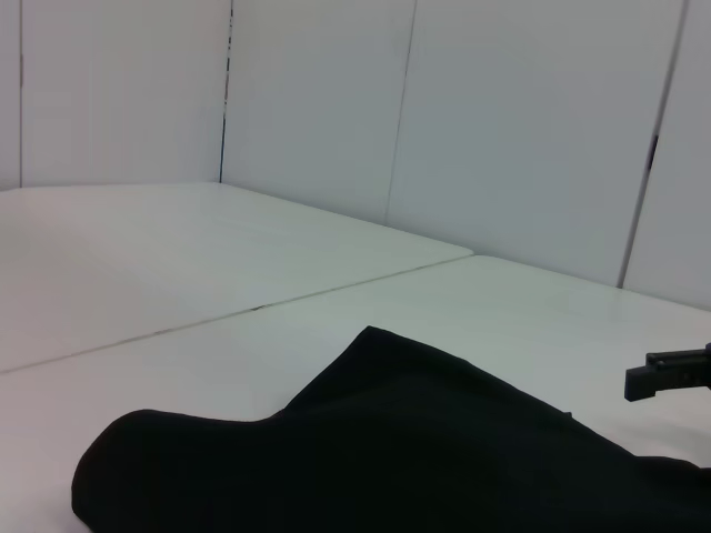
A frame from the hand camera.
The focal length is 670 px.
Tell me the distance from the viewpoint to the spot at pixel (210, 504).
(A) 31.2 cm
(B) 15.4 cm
A
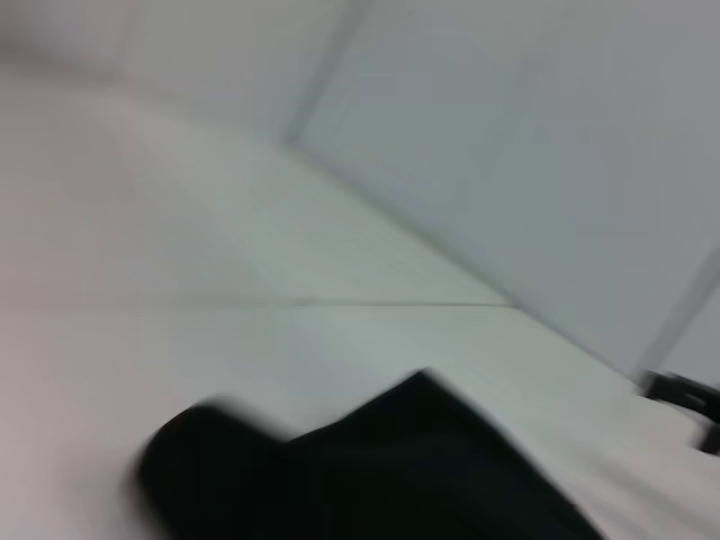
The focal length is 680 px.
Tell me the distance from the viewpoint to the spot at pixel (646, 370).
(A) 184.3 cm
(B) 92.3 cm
B
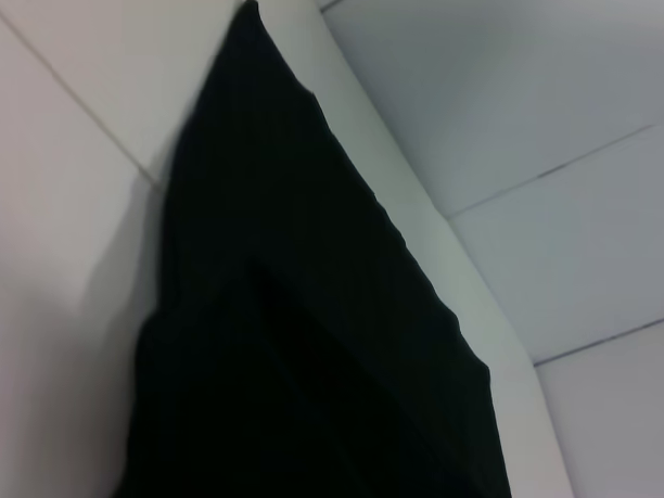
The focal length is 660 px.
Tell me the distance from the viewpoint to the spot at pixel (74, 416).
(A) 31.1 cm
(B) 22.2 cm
B
